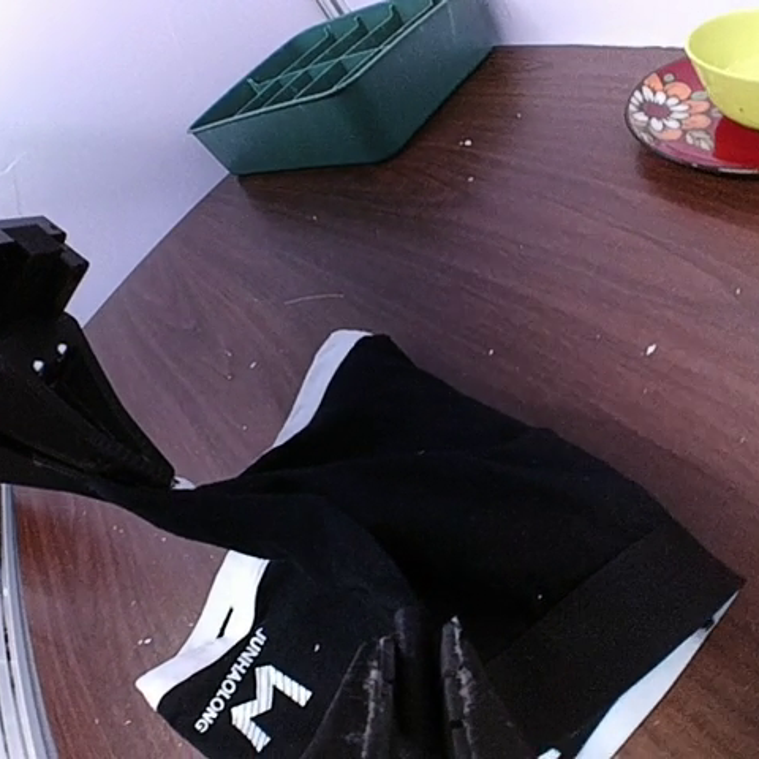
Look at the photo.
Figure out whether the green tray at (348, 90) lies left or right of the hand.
Left.

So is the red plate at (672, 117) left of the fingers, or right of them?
Right.

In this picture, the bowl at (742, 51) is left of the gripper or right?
Right.

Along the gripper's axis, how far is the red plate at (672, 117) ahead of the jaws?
Around 27.4 centimetres.

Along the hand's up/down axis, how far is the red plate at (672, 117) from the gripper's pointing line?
Up by 12.4 centimetres.

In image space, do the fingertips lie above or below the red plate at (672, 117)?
Below.

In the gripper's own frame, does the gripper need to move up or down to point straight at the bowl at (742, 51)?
Up.

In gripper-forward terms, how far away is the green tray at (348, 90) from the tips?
Around 36.9 centimetres.

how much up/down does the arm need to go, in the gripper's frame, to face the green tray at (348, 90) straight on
Up by 13.9 centimetres.

